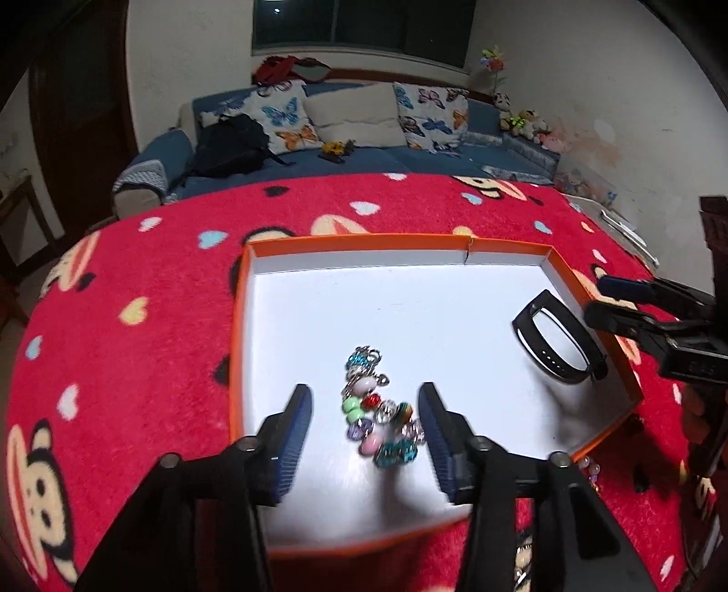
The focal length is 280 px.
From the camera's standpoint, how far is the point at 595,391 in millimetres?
177

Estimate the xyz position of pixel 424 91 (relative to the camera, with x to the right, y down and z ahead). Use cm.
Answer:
(38.0, -145.6, 134.7)

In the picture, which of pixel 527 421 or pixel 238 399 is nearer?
pixel 238 399

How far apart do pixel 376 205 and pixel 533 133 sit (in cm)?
217.8

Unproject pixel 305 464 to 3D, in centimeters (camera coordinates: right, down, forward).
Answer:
(-3.1, 7.7, 13.0)

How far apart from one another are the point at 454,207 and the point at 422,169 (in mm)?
1092

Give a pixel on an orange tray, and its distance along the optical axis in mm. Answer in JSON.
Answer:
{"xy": [364, 239], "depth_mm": 207}

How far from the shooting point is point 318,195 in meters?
0.302

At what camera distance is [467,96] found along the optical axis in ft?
5.291

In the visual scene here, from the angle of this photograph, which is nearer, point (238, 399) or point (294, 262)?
point (238, 399)

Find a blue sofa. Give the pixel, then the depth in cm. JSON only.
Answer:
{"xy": [364, 160], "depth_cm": 122.4}

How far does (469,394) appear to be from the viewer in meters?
0.167

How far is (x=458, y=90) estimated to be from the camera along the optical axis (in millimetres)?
1405

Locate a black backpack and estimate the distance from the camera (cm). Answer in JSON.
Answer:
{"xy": [228, 146], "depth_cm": 97.3}

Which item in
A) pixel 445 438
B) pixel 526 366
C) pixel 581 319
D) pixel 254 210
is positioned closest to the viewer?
pixel 445 438

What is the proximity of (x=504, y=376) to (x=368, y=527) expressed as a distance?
0.437ft

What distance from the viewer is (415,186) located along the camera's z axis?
34.3 cm

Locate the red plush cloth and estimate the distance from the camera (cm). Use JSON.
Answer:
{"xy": [137, 364], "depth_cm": 15.1}

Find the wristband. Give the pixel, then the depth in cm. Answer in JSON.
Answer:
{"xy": [560, 342], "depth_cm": 20.5}

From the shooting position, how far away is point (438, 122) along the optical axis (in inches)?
57.54

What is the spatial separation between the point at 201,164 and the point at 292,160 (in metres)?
0.439

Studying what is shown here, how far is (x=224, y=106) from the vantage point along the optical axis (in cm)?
103.2
